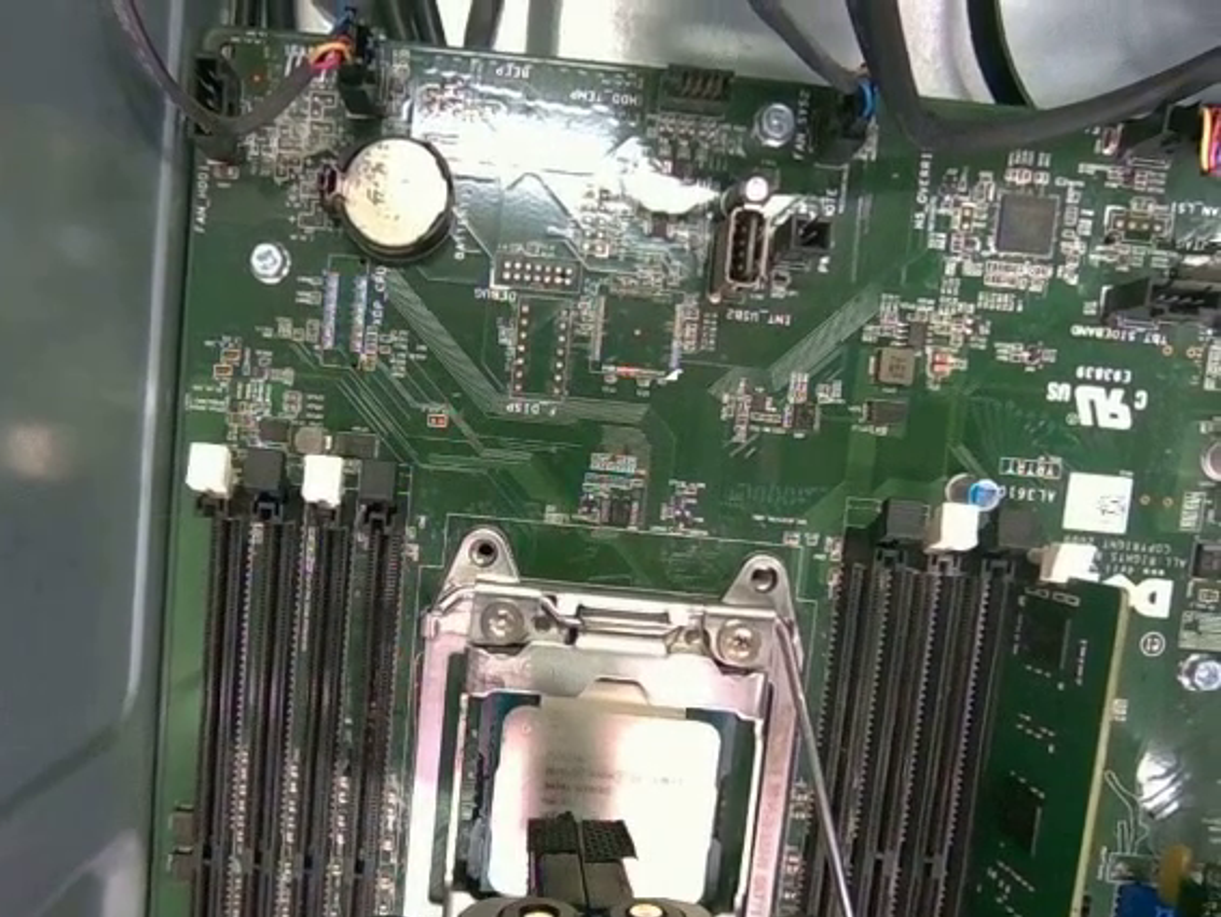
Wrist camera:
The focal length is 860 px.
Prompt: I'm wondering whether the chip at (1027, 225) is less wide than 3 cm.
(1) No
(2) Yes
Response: 2

